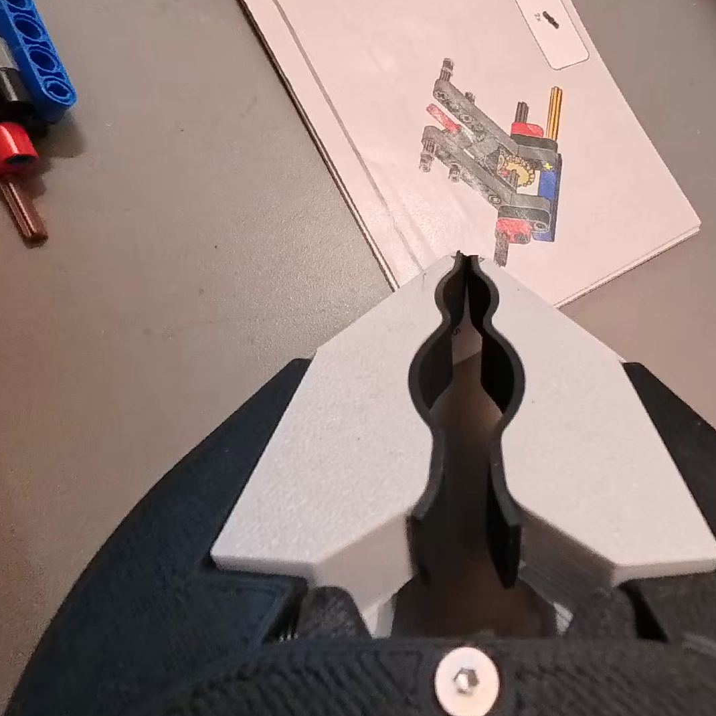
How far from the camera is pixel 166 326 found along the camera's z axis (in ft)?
0.47

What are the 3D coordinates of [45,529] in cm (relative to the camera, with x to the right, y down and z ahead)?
(-6.4, 3.5, 13.6)

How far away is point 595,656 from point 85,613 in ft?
0.18

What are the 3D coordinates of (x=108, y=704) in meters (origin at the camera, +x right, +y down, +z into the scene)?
(-0.022, 0.032, 0.061)

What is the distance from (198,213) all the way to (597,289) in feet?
0.38

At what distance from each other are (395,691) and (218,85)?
0.16m

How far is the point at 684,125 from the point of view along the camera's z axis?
6.53 inches

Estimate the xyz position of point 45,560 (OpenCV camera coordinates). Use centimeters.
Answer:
(-6.3, 4.1, 13.5)

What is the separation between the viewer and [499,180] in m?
0.16

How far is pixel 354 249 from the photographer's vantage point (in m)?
0.15

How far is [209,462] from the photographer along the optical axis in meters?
0.08

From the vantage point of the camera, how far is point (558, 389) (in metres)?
0.09

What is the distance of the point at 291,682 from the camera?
5.5 centimetres

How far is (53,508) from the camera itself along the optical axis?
13.7cm

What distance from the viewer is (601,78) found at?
16.6cm
